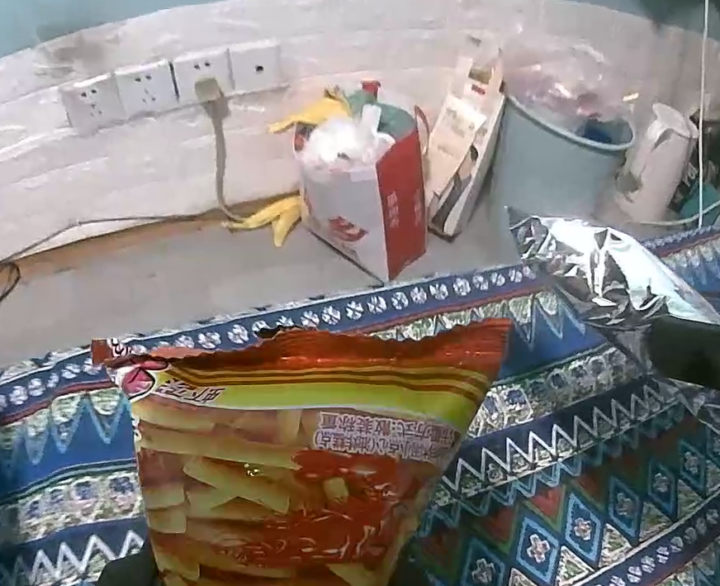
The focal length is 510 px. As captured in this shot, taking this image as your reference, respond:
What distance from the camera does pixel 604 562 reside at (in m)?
0.238

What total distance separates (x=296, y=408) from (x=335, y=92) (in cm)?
73.0

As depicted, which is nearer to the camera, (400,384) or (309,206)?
(400,384)

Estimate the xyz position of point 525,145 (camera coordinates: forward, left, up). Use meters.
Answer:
(0.769, -0.272, 0.242)

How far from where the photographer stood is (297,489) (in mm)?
78

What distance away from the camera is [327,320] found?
0.293 metres

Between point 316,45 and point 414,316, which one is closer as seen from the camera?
point 414,316

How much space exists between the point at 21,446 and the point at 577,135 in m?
0.775

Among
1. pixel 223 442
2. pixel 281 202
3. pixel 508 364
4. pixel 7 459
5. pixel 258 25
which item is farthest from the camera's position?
pixel 281 202

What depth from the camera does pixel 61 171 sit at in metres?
0.706

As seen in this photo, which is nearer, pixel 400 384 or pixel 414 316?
pixel 400 384

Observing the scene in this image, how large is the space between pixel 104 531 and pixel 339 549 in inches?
7.22

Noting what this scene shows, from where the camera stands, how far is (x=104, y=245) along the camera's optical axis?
84.4cm

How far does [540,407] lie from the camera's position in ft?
0.964

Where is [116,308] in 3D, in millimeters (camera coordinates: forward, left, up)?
(766, 396, -17)

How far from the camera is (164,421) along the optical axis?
8.3 centimetres

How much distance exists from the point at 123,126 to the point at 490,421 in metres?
0.690

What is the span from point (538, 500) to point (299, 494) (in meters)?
0.230

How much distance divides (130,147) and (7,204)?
0.785 ft

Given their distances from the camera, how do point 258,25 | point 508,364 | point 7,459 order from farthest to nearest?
point 258,25 > point 508,364 > point 7,459

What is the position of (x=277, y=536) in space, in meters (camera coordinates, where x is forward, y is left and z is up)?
(0.075, 0.013, -0.040)

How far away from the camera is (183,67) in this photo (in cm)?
67.1

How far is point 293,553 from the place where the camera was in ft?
0.246
